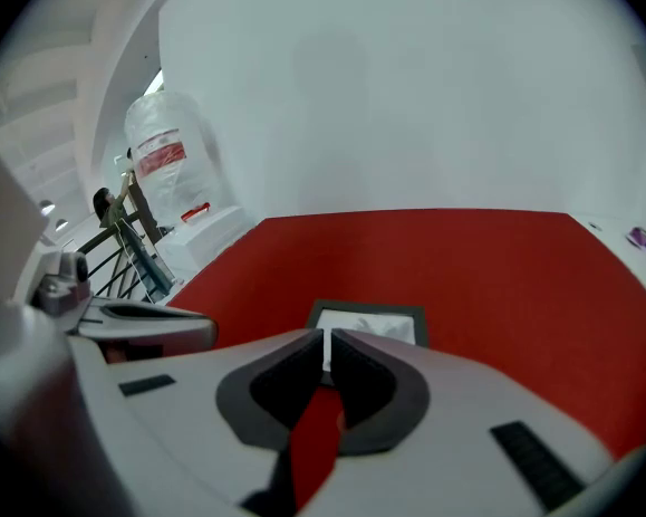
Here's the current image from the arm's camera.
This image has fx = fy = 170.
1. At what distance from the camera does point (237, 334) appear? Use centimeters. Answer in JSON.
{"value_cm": 23.9}
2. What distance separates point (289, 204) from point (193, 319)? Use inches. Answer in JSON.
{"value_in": 21.6}
